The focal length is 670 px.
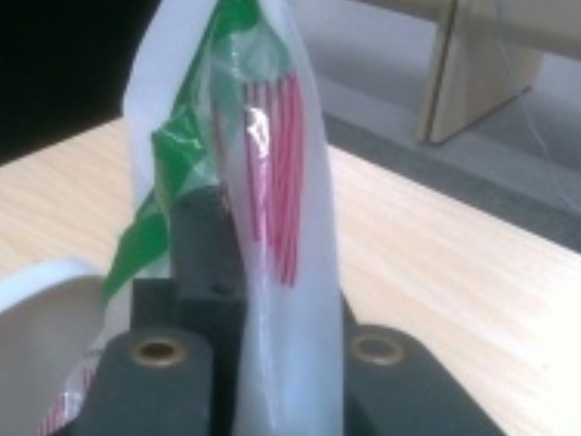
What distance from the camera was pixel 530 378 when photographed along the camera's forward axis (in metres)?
0.402

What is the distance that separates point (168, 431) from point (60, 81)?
3.087 ft

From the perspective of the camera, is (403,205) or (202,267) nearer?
(202,267)

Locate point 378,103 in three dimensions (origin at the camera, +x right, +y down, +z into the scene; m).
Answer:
(0.258, -0.350, 2.125)

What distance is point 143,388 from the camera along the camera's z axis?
2.57 inches

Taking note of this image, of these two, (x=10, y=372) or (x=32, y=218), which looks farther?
(x=32, y=218)

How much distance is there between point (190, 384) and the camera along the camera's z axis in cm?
6.7

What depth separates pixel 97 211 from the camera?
1.599ft

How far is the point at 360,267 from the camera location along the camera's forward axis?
0.467 metres

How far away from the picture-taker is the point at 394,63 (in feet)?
7.756

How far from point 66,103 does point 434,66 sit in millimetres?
1114

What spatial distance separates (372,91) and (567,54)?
66.1 cm

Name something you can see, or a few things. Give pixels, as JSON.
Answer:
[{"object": "film", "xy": [248, 115]}]

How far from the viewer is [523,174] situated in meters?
1.855

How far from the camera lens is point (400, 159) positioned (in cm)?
187.9

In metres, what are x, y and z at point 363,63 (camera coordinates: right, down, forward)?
(0.237, -0.527, 2.355)

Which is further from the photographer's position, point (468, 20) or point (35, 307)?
point (468, 20)

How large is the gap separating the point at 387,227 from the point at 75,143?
270mm
